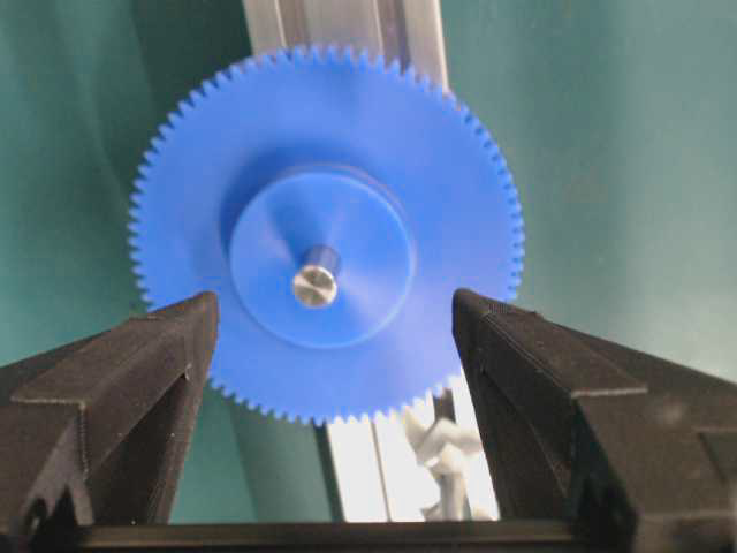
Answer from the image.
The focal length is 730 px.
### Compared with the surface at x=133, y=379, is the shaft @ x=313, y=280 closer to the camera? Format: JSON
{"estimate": false}

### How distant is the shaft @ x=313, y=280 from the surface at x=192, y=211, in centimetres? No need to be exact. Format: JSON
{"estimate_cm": 4}

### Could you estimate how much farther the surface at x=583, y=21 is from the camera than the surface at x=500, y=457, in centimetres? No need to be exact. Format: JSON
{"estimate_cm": 12}

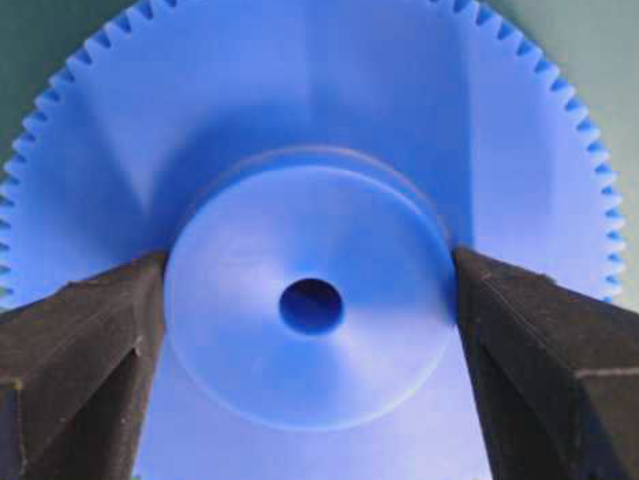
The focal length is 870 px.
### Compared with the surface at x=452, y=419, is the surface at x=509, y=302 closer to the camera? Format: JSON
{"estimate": true}

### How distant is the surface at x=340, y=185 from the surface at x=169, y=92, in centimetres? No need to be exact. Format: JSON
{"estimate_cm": 3}

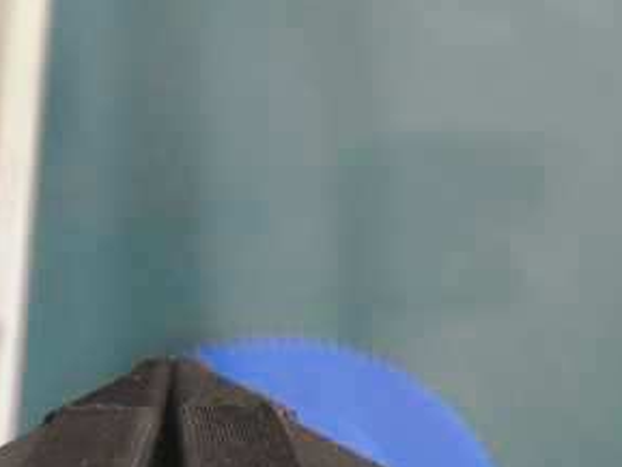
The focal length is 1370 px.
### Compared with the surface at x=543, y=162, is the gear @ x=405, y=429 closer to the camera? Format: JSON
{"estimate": true}

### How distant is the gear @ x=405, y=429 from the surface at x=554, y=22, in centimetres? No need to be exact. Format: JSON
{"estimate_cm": 23}

